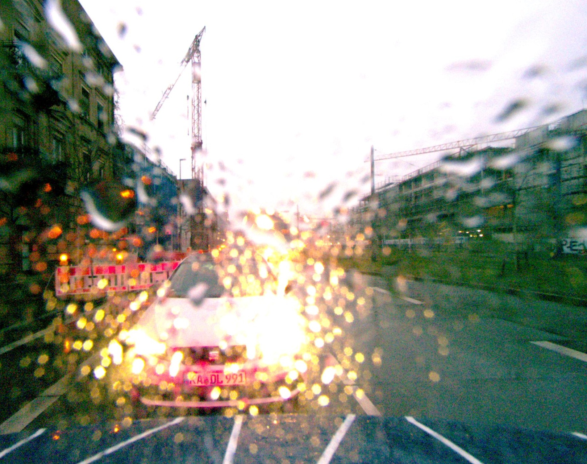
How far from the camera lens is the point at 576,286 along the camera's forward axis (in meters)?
12.4

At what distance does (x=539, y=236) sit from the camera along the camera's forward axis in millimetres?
56294

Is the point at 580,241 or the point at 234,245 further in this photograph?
the point at 580,241

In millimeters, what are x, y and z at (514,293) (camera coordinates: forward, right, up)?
(9746, 5664, -1671)

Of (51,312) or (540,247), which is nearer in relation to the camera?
(51,312)

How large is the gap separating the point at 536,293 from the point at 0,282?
57.8 feet

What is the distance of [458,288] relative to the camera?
1142 cm

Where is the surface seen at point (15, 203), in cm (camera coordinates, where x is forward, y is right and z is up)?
(1188, -1147, 120)

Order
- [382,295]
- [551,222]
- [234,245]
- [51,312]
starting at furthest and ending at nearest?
1. [551,222]
2. [234,245]
3. [382,295]
4. [51,312]

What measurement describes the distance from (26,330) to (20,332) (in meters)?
0.12

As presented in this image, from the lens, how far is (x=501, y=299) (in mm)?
9694

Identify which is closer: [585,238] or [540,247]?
[585,238]

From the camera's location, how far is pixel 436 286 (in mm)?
12257

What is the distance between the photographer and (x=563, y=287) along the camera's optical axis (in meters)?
12.2

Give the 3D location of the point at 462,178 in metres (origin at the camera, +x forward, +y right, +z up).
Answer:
(75.08, 33.25, 10.68)

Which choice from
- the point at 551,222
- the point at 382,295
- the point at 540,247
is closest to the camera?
the point at 382,295

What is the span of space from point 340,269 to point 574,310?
35.0 ft

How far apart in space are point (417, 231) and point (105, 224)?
72962 millimetres

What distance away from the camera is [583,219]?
5240cm

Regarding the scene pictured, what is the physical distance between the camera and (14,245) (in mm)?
12615

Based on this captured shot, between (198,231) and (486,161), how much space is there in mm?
60899

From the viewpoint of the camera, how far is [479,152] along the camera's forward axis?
237 ft

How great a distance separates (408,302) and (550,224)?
2395 inches
